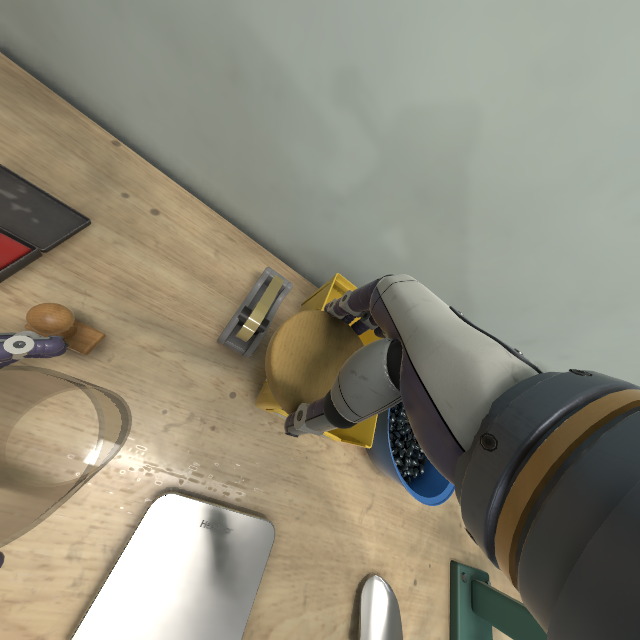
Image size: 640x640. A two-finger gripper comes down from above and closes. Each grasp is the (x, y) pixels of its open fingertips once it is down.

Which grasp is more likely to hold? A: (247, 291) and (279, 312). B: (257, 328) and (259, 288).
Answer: A

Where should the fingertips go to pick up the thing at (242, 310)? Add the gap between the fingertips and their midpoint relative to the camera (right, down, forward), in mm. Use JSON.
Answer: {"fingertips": [[239, 295], [276, 319]], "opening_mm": 72, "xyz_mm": [-103, -21, 380]}

